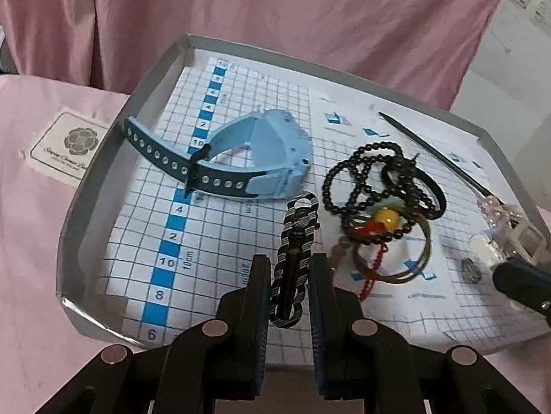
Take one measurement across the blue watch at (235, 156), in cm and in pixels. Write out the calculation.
Actual size ≈ 8.3 cm
Endpoints: (150, 161), (311, 152)
Size in pixels = √((311 - 150)² + (161 - 152)²) = 161 px
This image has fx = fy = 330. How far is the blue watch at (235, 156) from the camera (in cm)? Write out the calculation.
Depth = focal length · actual size / size in pixels = 330 · 8.3 / 161 = 17.0 cm
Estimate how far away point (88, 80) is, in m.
0.588
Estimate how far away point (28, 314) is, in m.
0.100
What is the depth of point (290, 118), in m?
0.185
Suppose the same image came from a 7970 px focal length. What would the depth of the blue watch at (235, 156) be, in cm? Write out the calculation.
Depth = focal length · actual size / size in pixels = 7970 · 8.3 / 161 = 410.9 cm
